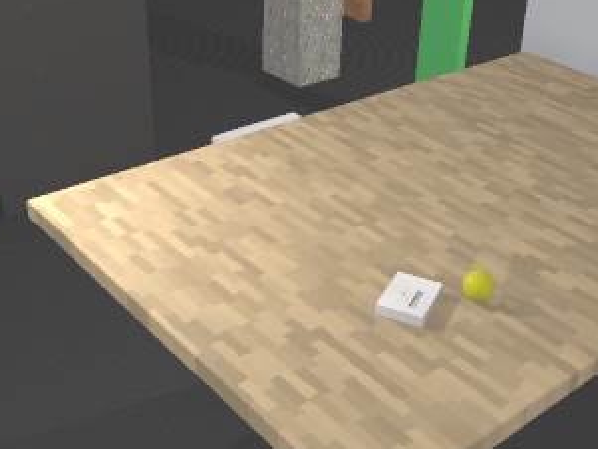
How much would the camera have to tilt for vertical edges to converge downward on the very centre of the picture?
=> Approximately 59 degrees
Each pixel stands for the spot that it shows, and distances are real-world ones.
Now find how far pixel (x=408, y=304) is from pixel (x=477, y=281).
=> Approximately 90mm
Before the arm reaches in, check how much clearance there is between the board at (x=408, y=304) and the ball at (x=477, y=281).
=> Approximately 24mm
